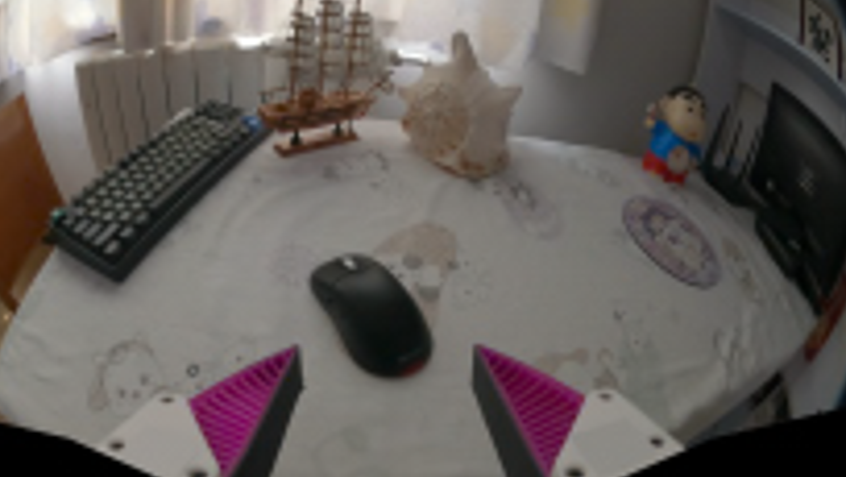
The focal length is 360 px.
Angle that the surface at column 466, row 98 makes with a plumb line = 29°
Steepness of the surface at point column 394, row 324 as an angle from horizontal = 25°
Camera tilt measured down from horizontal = 39°
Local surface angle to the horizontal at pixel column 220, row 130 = 6°
